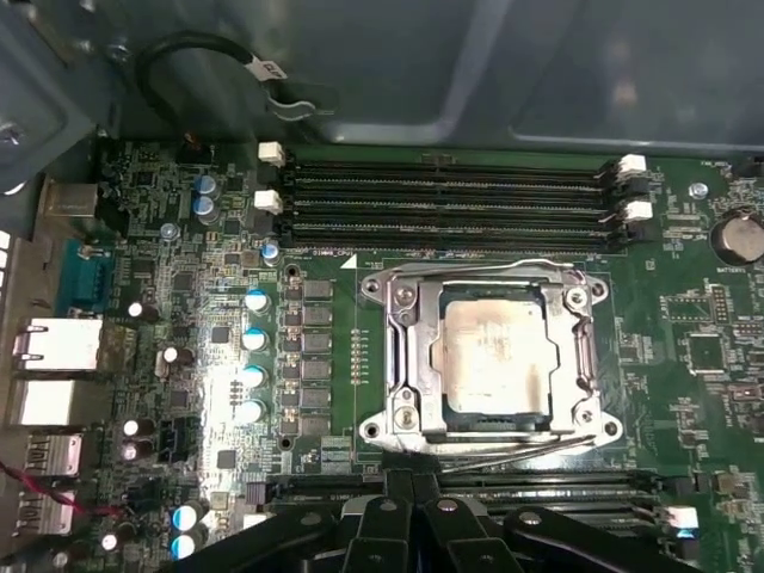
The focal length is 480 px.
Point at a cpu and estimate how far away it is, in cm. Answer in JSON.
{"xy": [497, 358], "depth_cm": 18.3}
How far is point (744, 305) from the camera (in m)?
0.204
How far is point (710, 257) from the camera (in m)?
0.207
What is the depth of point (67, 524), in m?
0.154
